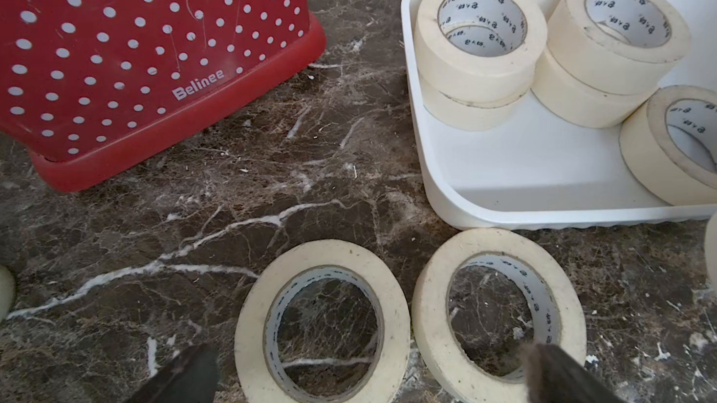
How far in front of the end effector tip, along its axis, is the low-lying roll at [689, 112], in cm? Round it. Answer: ~26cm
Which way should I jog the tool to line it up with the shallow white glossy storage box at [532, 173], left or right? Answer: right
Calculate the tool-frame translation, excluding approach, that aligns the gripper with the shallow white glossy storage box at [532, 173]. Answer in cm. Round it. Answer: right 16cm, then down 5cm
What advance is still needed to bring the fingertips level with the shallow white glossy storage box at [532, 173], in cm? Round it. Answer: ~22cm
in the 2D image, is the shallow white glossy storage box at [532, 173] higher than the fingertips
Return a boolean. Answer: true
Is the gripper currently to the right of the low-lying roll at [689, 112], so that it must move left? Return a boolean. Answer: false
